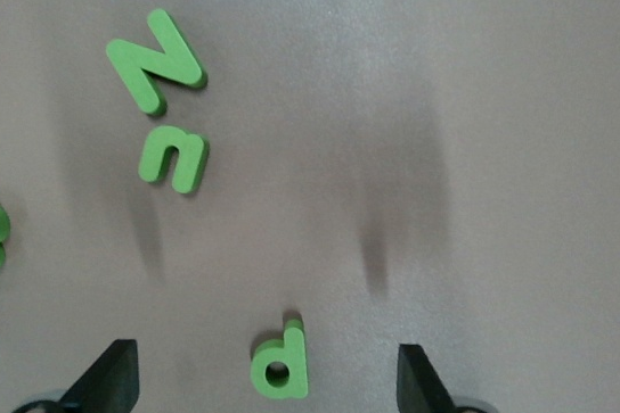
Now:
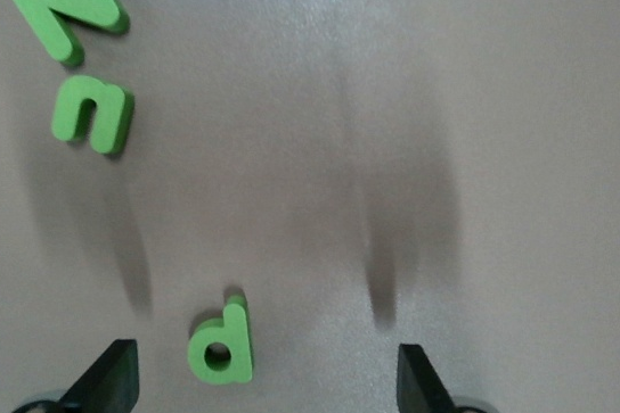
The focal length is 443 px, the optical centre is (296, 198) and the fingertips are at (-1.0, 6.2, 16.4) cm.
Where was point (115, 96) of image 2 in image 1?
[195, 143]
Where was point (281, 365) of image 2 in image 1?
[333, 382]
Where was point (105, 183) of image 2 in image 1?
[181, 218]
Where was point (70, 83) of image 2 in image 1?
[156, 132]
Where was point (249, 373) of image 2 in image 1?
[305, 389]
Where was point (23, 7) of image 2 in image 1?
[119, 67]
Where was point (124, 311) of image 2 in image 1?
[193, 331]
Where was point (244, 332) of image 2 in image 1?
[302, 352]
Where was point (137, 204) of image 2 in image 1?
[208, 236]
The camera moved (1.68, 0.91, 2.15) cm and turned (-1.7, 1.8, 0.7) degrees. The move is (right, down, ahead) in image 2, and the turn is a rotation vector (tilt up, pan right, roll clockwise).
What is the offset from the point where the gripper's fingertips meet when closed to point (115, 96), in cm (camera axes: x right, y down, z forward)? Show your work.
In image 1: (195, 143)
Lens distortion: small
Without the rotation = (195, 143) rotated by (1.7, -1.8, -0.7) degrees = (179, 130)
Shift in x = 179 - 115 = 64 px
Pixels from centre = 179 - 296 = -117 px
Depth = (focal length * move right - pixels from centre * move ahead) / shift = (443 * 1.68 - (-117) * 2.15) / 64 = (744.24 - (-251.55)) / 64 = 995.79 / 64 = 15.6 cm
Right of the camera = (x - centre x) * depth / focal length = (115 - 296) * 15.6 / 443 = -6.4 cm
Down from the camera = (y - centre y) * depth / focal length = (96 - 198) * 15.6 / 443 = -3.6 cm
Offset = (right, down, depth) - fingertips = (-6.4, -3.6, 15.6) - (-1.0, 6.2, 16.4) = (-5.4, -9.8, -0.8) cm
Between the fingers? no
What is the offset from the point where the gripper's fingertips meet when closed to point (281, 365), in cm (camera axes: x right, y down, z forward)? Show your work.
In image 1: (333, 382)
Lens distortion: small
Without the rotation = (333, 382) rotated by (1.7, -1.8, -0.7) degrees = (321, 366)
Shift in x = 321 - 281 = 40 px
Pixels from centre = 321 - 296 = 25 px
Depth = (focal length * move right - pixels from centre * move ahead) / shift = (443 * 1.68 - 25 * 2.15) / 40 = (744.24 - 53.75) / 40 = 690.49 / 40 = 17.3 cm
Right of the camera = (x - centre x) * depth / focal length = (281 - 296) * 17.3 / 443 = -0.6 cm
Down from the camera = (y - centre y) * depth / focal length = (365 - 198) * 17.3 / 443 = 6.5 cm
Offset = (right, down, depth) - fingertips = (-0.6, 6.5, 17.3) - (-1.0, 6.2, 16.4) = (0.4, 0.3, 0.9) cm
Between the fingers? maybe
